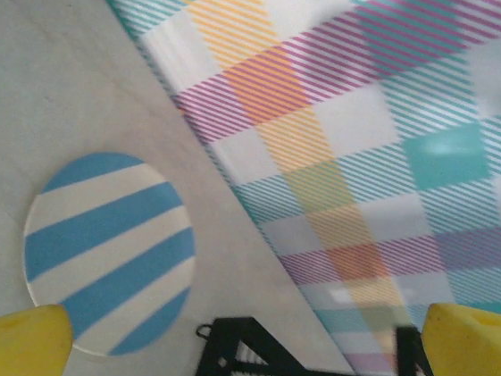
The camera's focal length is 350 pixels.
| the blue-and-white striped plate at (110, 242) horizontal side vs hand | left |
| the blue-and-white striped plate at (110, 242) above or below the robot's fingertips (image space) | above |
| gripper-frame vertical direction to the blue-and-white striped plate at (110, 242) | down |
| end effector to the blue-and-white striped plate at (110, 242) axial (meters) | 0.225 |
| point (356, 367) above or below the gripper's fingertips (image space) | below |
